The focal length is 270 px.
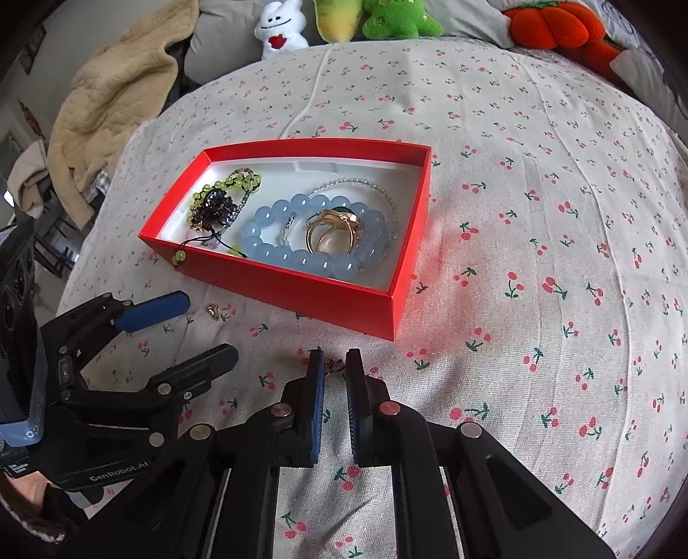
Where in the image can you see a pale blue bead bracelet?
[275,254]

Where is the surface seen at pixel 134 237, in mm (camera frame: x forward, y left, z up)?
(247, 245, 65)

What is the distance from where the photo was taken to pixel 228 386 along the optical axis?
14.6 cm

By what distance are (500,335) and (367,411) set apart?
83mm

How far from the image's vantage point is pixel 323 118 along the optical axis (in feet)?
0.781

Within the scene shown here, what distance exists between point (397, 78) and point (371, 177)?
21.8 centimetres

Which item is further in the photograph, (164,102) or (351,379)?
(164,102)

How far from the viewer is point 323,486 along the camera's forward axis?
0.106 m

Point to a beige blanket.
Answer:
[115, 94]

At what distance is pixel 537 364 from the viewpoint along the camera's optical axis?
0.102 m

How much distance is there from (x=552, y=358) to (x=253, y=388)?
16.7cm

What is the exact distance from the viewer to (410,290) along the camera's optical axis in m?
0.147

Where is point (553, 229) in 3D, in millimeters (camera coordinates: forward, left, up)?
(132, -148, 42)

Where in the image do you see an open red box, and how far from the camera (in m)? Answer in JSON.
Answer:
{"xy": [300, 293], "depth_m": 0.121}

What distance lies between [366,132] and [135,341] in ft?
0.909

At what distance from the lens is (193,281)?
0.190m

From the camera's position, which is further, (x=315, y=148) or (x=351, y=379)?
(x=315, y=148)

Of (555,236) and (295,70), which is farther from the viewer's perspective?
(295,70)

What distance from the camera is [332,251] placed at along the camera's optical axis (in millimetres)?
121

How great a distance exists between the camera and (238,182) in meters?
0.157
